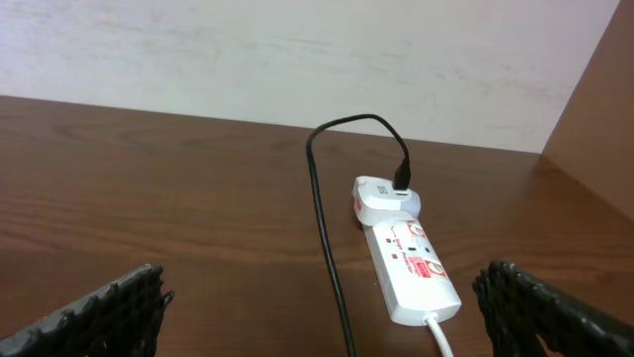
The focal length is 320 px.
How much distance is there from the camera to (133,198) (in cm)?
37.2

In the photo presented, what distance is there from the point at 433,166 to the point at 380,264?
11.48 inches

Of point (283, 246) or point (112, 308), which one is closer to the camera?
point (112, 308)

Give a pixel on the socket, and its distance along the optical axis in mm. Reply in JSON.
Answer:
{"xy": [406, 263], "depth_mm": 301}

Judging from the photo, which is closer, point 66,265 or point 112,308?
point 112,308

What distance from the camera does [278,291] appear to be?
287mm

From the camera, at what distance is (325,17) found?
523 mm

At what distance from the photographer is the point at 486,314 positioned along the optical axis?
0.302 ft

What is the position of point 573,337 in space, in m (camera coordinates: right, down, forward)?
(0.050, 0.031, 0.062)

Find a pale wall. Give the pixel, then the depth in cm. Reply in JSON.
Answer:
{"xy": [296, 50], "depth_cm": 54.6}

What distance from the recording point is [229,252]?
1.050ft

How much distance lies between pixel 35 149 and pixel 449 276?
55.5cm

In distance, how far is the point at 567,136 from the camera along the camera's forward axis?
0.626 meters

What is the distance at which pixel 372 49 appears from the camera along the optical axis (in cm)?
55.7

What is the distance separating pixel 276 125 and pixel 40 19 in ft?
1.308

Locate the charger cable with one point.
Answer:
(322, 229)

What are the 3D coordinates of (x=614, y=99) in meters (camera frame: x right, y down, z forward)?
(0.509, -0.131, 0.540)

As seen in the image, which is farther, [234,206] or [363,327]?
[234,206]

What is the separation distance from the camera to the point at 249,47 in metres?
0.535

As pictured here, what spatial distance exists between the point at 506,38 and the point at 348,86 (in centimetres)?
29.1
